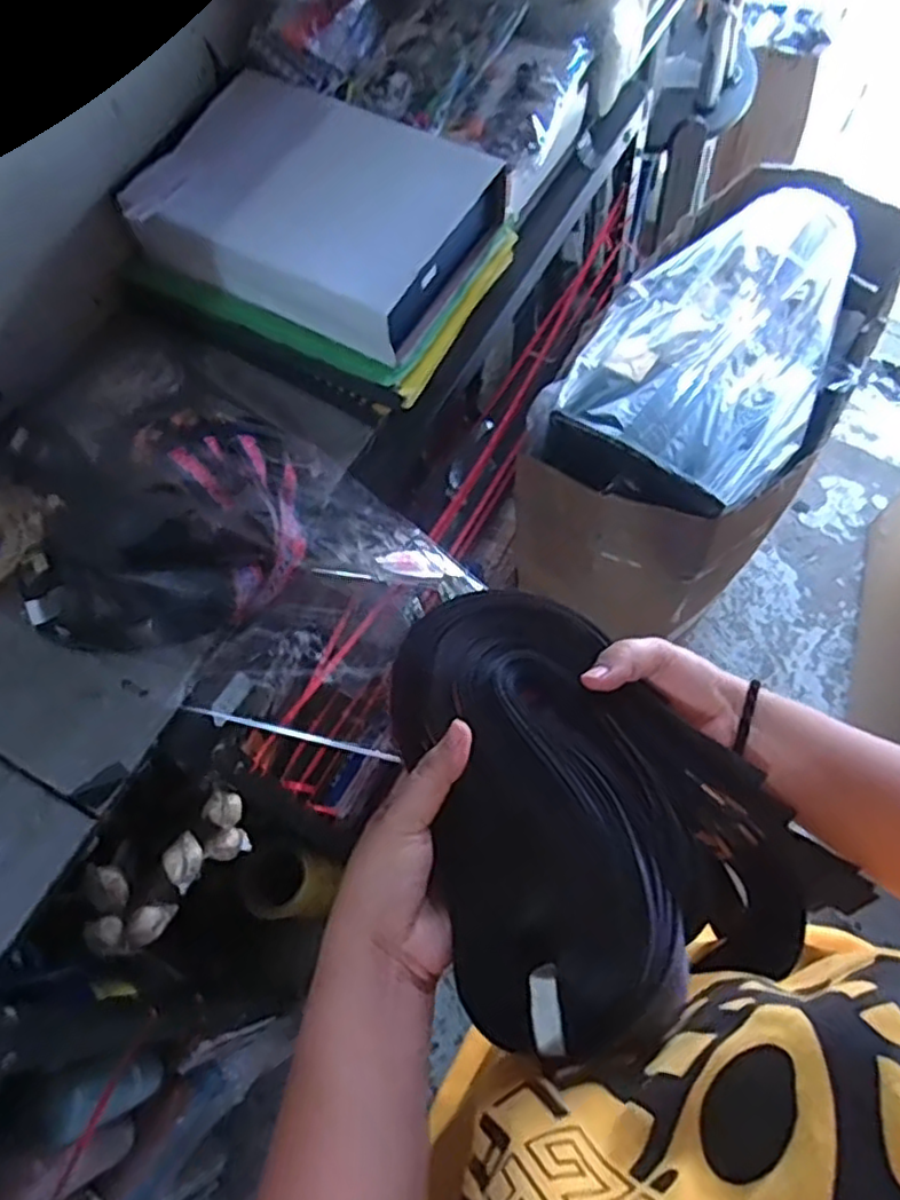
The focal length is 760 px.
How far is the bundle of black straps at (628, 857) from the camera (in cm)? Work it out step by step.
Edges: (507, 590), (631, 1053)
Actual span ≈ 23.9 cm
Span in pixels = √((631 - 507)² + (1053 - 590)²) = 479 px
Distance from the camera = focal length × actual span / span in pixels = 760 × 23.9 / 479 = 37.9 cm
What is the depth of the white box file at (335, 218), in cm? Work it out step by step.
Edges: (147, 166), (444, 299)
Actual span ≈ 31.0 cm
Span in pixels = √((444 - 147)² + (299 - 166)²) = 325 px
Distance from the camera = focal length × actual span / span in pixels = 760 × 31.0 / 325 = 72.5 cm
